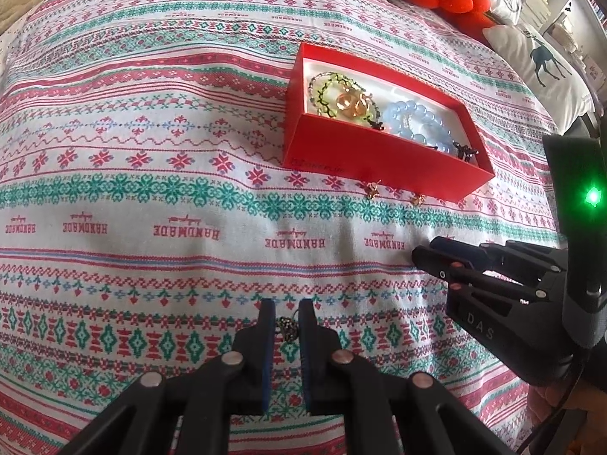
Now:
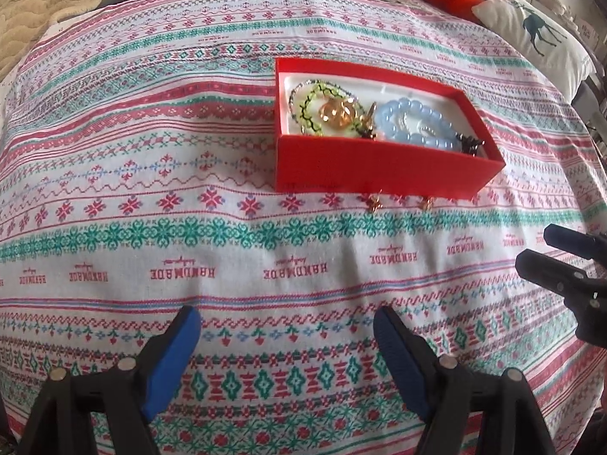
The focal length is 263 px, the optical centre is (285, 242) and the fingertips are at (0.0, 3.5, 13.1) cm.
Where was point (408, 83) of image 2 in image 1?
[416, 89]
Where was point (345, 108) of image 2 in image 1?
[362, 99]
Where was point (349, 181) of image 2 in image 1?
[351, 167]
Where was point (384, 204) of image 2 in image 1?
[380, 193]
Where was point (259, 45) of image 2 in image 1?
[279, 29]
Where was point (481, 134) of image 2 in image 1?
[476, 146]
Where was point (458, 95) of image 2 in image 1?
[459, 107]
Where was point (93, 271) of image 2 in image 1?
[91, 222]
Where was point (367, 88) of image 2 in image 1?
[378, 86]
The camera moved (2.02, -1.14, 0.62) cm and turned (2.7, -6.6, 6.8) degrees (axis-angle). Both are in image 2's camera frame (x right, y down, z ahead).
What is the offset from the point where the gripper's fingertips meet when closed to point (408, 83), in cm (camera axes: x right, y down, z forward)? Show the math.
Same point in image 1: (416, 89)
Lens distortion: noticeable, but triangulation still works here
Without the rotation = (416, 89) rotated by (-2.7, 6.6, -6.8) degrees = (432, 80)
Shift in x = 432 - 408 = 24 px
Pixels from centre = 432 - 285 = 147 px
Depth = (focal length * move right - pixels from centre * move ahead) / shift = (263 * 2.02 - 147 * 0.62) / 24 = (531.26 - 91.14) / 24 = 440.12 / 24 = 18.3 cm
Right of the camera ≈ 10.9 cm
Down from the camera ≈ -14.0 cm
From the fingertips = (right, down, depth) - fingertips = (10.9, -14.0, 18.3) - (0.0, 3.5, 13.1) = (10.9, -17.5, 5.2) cm
Would the fingertips close on that exact spot? no
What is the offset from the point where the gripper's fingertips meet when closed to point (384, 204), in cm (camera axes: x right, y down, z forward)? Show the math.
Same point in image 1: (380, 193)
Lens distortion: small
Without the rotation = (380, 193) rotated by (-2.7, 6.6, -6.8) degrees = (409, 190)
Shift in x = 409 - 384 = 25 px
Pixels from centre = 409 - 285 = 124 px
Depth = (focal length * move right - pixels from centre * move ahead) / shift = (263 * 2.02 - 124 * 0.62) / 25 = (531.26 - 76.88) / 25 = 454.38 / 25 = 18.2 cm
Right of the camera ≈ 7.3 cm
Down from the camera ≈ -2.8 cm
From the fingertips = (right, down, depth) - fingertips = (7.3, -2.8, 18.2) - (0.0, 3.5, 13.1) = (7.3, -6.3, 5.1) cm
Would the fingertips close on that exact spot? no
